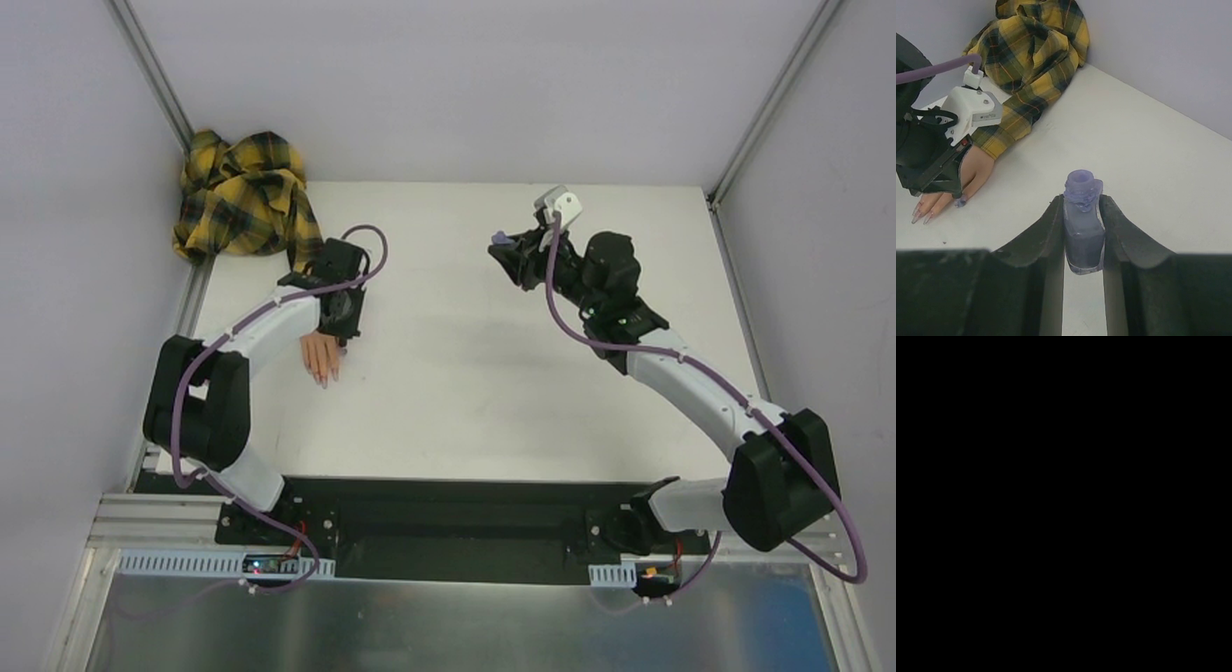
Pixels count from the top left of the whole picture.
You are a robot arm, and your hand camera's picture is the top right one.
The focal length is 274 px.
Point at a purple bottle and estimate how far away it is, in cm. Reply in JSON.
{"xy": [1084, 242], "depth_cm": 11.3}
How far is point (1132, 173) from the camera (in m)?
0.50
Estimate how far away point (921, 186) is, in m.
0.34
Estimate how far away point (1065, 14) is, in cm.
64.6
